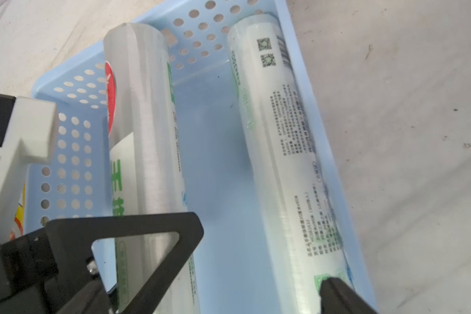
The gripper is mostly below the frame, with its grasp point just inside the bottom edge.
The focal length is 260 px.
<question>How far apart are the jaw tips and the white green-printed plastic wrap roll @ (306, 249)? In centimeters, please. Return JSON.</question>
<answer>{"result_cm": 8.9}</answer>
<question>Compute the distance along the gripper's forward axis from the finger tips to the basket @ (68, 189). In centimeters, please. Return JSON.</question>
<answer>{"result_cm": 15.9}</answer>
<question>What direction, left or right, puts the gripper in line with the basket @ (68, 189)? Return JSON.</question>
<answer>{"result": "left"}</answer>
